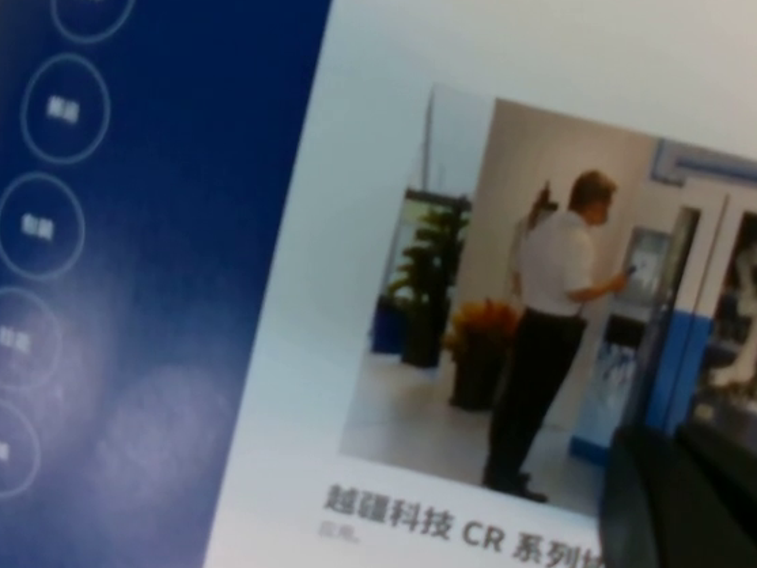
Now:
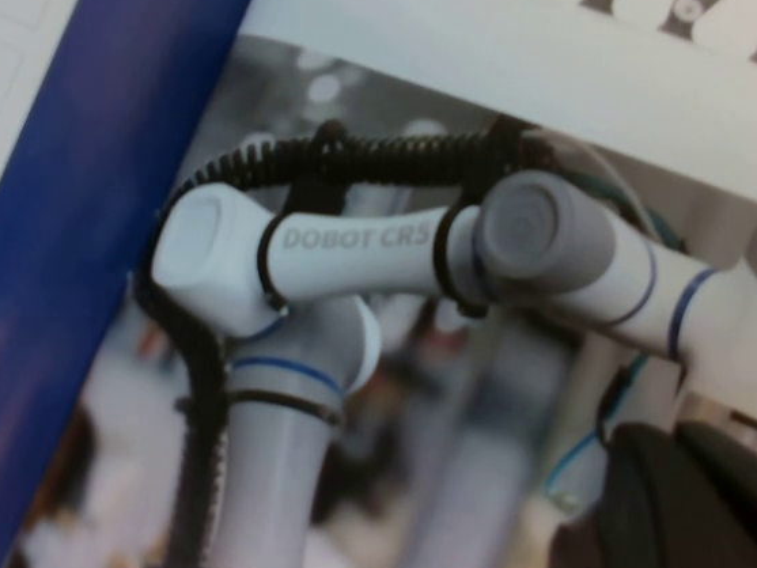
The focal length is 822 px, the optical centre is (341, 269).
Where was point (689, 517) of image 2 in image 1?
on the gripper
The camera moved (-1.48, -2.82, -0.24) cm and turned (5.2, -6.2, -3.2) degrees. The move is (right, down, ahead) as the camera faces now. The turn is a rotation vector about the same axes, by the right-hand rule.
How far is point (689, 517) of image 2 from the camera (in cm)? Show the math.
In image 1: it moves with the camera, so can't triangulate
Estimated depth ≈ 9.0 cm
